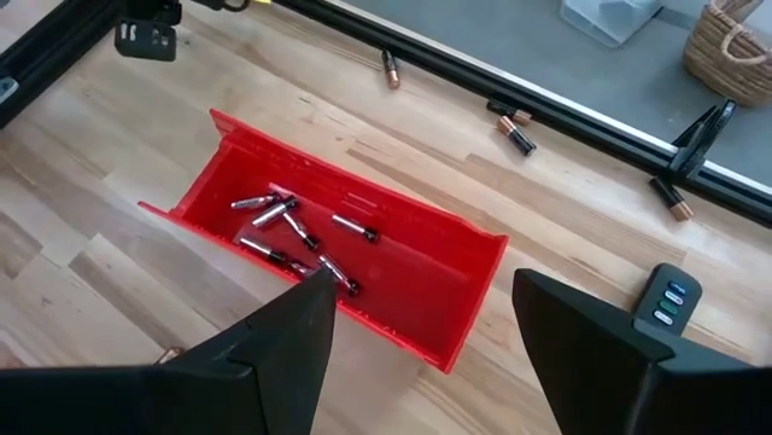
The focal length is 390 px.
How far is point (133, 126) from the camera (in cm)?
47.4
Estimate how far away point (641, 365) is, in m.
0.06
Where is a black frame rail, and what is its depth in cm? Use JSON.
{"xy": [719, 187], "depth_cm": 36.6}
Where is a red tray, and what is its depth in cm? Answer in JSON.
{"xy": [425, 271], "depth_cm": 37.6}
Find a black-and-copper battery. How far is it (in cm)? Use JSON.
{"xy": [510, 131], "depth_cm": 41.7}
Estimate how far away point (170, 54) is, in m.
0.42
